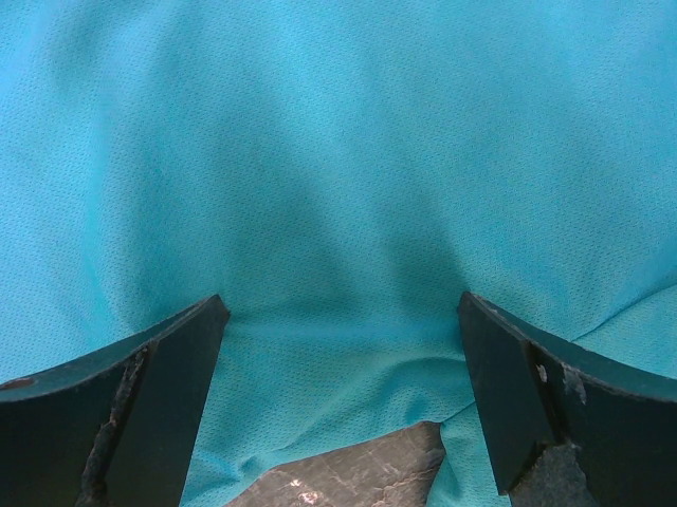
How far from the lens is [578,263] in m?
0.15

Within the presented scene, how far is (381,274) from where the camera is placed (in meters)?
0.15

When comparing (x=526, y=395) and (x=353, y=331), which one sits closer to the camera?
(x=526, y=395)

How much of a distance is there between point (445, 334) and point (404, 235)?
1.52 inches

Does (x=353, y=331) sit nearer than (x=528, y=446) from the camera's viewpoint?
No

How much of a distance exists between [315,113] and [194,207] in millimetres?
56

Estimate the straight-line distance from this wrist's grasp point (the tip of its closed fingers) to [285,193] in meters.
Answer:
0.04

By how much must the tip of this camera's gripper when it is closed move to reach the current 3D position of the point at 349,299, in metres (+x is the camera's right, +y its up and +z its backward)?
(0.004, 0.003, 0.000)

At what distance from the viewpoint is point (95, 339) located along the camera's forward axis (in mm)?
152

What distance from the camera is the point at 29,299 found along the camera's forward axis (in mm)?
152

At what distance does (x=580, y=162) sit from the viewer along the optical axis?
150 millimetres

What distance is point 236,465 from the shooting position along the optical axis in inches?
5.66

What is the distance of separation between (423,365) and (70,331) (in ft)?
0.43

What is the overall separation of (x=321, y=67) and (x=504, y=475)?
0.14 meters

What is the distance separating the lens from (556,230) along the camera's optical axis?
0.492 ft

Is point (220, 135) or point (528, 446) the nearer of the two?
point (528, 446)

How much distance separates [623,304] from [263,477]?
0.15m

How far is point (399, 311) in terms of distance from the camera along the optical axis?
0.490 feet

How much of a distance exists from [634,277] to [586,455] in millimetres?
105

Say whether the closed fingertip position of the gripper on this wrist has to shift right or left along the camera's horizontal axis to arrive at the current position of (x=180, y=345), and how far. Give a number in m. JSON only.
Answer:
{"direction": "left", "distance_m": 0.042}

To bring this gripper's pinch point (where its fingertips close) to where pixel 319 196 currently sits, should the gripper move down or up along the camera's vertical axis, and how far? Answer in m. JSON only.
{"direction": "up", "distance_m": 0.040}

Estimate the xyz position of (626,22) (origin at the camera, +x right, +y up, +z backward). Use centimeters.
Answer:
(10.2, 8.4, -14.8)

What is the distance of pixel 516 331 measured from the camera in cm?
10.4

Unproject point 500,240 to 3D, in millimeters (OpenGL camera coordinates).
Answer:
(57, 5, -150)

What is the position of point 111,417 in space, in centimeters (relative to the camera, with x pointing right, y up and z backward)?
(-4.5, -3.1, -7.9)
